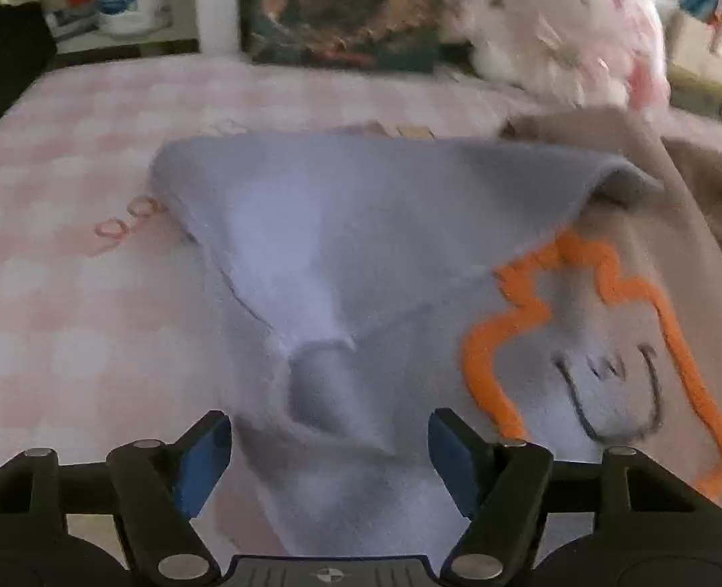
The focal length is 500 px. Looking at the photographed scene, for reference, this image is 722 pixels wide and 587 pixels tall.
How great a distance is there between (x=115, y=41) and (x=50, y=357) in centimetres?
41.7

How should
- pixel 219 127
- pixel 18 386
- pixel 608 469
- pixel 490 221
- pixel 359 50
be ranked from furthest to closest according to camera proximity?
pixel 359 50
pixel 219 127
pixel 490 221
pixel 18 386
pixel 608 469

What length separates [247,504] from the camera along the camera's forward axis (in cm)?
16.9

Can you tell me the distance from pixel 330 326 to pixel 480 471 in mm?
119

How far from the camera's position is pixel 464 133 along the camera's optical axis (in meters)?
0.365

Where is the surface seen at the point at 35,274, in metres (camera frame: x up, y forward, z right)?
(0.011, 0.233, -0.177)

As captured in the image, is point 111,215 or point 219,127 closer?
point 111,215

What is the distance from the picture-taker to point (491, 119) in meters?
0.388

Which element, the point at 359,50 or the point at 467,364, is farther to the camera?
the point at 359,50

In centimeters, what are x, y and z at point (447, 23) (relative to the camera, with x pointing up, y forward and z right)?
(24.7, 40.8, 8.2)

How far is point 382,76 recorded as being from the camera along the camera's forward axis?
1.362ft

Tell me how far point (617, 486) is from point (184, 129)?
1.138 feet

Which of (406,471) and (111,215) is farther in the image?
(111,215)

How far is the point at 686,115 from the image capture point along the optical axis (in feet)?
1.626

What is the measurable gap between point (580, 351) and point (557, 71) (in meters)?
0.301

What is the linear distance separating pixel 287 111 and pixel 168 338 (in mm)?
217

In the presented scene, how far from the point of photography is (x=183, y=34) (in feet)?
1.536

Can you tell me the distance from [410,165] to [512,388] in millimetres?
133

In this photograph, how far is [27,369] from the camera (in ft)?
0.639

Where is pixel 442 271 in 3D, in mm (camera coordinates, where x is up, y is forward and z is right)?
(10, 237, 39)

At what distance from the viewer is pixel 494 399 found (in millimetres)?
195

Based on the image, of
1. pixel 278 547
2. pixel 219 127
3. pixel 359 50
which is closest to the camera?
pixel 278 547

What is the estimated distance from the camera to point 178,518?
69 millimetres
